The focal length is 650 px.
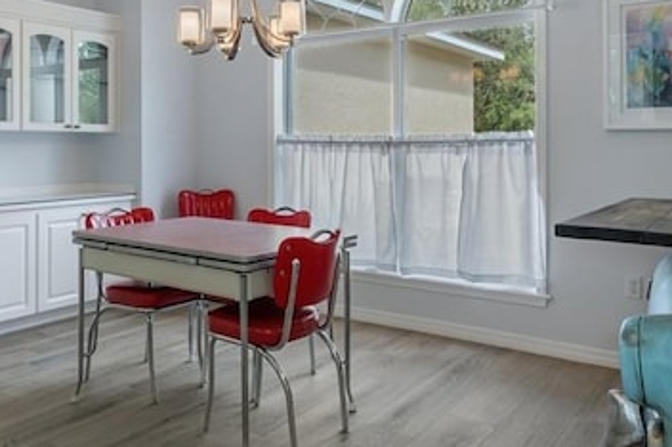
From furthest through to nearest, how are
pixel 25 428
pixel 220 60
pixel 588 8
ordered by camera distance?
pixel 220 60 > pixel 588 8 > pixel 25 428

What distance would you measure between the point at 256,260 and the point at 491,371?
1721 mm

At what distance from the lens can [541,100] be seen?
3.77 metres

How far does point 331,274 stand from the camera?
267 cm

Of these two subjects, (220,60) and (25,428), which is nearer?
(25,428)

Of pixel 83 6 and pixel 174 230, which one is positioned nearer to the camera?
pixel 174 230

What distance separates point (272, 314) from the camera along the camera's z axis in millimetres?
2777

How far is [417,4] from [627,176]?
168 cm

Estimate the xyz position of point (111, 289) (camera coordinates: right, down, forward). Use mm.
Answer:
(-1136, 327, 3283)

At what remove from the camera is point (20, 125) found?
13.9 feet

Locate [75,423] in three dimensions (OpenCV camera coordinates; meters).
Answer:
(-1.14, 0.86, 2.89)

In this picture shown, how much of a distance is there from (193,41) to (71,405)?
1784mm

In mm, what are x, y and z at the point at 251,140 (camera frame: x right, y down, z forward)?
(-655, -641, 4928)

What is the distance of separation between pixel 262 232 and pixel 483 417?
4.22 ft

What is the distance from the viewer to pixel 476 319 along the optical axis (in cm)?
413

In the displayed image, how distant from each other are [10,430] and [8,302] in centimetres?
146

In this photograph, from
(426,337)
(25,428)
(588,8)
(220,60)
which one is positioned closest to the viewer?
(25,428)

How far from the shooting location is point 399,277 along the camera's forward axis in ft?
14.4

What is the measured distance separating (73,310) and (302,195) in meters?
1.80

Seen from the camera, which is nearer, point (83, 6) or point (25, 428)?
point (25, 428)

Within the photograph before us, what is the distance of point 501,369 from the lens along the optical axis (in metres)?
3.67

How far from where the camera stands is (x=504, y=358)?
3.85m

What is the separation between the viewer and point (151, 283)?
3100 millimetres
